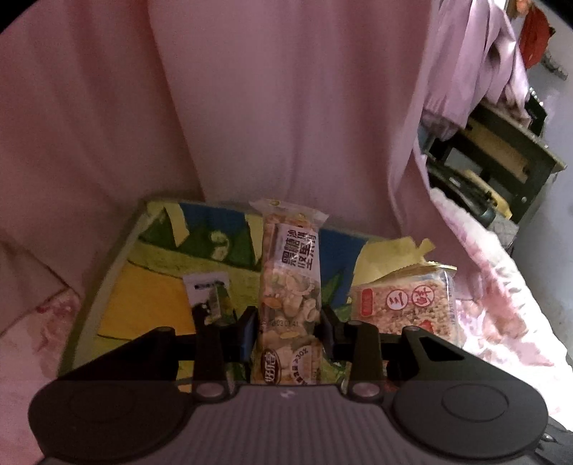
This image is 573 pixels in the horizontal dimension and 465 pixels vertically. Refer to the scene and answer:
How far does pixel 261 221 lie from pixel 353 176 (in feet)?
0.41

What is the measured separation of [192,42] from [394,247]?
315 millimetres

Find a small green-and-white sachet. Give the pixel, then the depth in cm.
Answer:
(210, 292), 23.6 cm

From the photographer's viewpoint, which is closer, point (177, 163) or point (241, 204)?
point (177, 163)

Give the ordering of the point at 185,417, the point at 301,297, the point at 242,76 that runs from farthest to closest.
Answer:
the point at 242,76
the point at 301,297
the point at 185,417

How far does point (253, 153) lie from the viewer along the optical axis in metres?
0.26

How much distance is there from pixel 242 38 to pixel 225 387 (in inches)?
8.80

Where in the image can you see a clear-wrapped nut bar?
[290, 286]

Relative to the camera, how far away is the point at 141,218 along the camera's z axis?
0.875ft

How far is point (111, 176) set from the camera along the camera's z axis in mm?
227

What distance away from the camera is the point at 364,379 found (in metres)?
0.07

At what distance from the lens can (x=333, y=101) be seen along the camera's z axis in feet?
0.81

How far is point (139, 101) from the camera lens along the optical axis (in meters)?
0.19

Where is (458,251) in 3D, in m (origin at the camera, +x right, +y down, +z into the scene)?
(0.230, 0.002, 0.308)

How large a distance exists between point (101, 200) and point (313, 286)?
0.805 feet

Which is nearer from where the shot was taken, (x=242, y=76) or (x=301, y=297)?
(x=301, y=297)

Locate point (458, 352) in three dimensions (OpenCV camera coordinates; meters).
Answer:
(0.057, 0.035, 0.071)

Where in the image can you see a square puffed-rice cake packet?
[408,304]

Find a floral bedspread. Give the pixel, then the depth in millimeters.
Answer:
(501,304), 287 millimeters

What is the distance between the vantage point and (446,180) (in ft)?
1.49

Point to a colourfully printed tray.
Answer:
(150, 304)

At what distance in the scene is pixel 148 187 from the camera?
263 mm
